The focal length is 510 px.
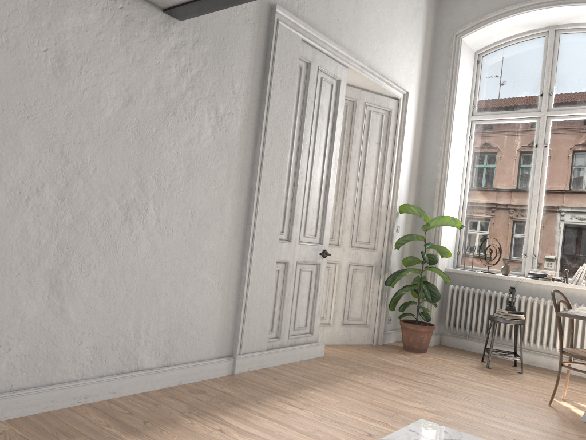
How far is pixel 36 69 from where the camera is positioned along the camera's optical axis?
2668mm

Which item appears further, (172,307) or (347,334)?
(347,334)

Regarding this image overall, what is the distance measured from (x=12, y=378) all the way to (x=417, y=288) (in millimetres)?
4363

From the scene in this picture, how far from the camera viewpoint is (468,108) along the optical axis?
6482mm

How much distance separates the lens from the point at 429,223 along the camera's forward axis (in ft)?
18.7

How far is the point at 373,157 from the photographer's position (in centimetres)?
569

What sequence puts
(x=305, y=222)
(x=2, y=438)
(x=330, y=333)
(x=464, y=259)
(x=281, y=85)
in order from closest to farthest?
(x=2, y=438) → (x=281, y=85) → (x=305, y=222) → (x=330, y=333) → (x=464, y=259)

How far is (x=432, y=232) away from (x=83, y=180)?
4.35 metres

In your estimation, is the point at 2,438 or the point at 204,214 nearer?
the point at 2,438

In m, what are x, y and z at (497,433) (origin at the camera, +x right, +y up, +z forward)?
(1.32, -1.35, 3.28)

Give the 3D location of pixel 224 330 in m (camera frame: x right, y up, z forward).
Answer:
(-0.53, -0.81, 3.88)

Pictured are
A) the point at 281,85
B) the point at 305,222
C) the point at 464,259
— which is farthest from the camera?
the point at 464,259

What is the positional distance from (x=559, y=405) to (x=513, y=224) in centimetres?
253

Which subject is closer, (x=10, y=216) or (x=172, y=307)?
(x=10, y=216)

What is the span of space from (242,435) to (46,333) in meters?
1.22

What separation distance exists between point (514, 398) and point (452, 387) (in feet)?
1.59

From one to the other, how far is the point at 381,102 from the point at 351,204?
1208mm

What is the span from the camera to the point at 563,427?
356cm

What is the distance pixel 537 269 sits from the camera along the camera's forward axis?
5.76m

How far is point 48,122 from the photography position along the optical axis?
274 centimetres

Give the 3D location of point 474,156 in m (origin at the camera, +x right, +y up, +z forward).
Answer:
(2.31, 0.87, 6.45)

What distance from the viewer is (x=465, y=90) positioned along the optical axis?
6362 millimetres

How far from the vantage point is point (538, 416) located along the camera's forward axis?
375cm
